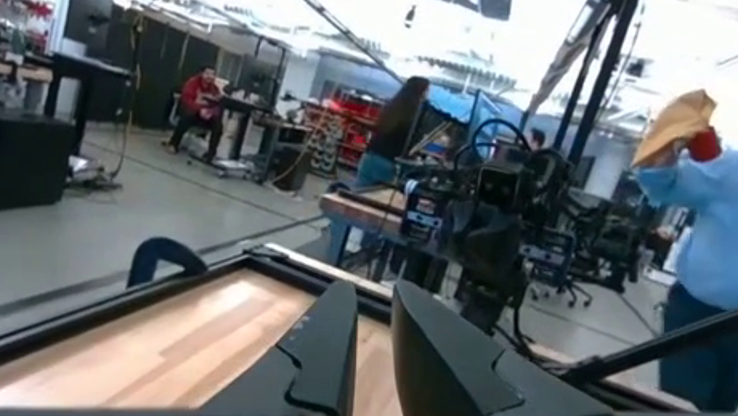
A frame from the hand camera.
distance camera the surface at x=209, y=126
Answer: It's 5798mm away.
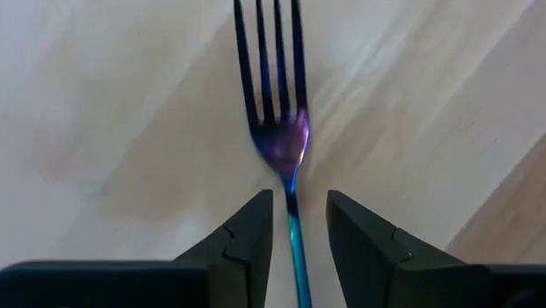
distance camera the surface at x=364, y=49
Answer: It's 115mm away.
